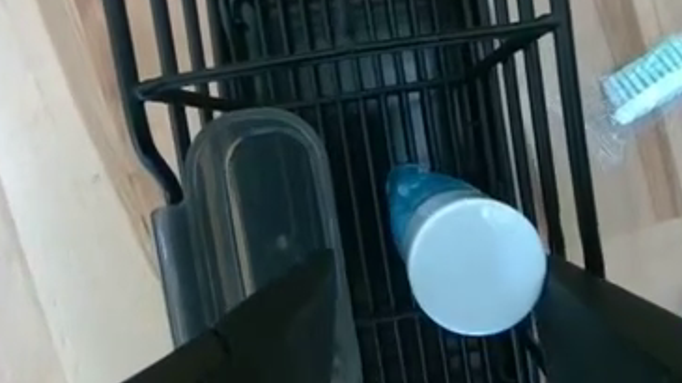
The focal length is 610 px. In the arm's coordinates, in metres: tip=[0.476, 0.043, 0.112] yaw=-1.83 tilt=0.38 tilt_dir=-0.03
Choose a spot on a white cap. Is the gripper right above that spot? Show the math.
White cap: at (466, 255)
Where the gripper would land: (436, 277)
Offset right in the image ≈ 0.005 m
Offset up in the image ≈ 0.005 m
Image right, in the arm's axes = (cos(yaw), sin(yaw)) = (cos(-1.83), sin(-1.83)) = (-0.256, -0.967)
Image up, in the arm's axes = (-sin(yaw), cos(yaw)) = (0.967, -0.256)
Move = offset right × image right + offset up × image up = 0.005 × (-0.256, -0.967) + 0.005 × (0.967, -0.256) = (0.004, -0.006) m
Target = tip + move = (0.476, 0.043) + (0.004, -0.006) = (0.480, 0.037) m
Distance to move = √(0.004² + (-0.006)²) = 0.007 m
Lined up (within 0.02 m)? 0.007 < 0.02, so yes
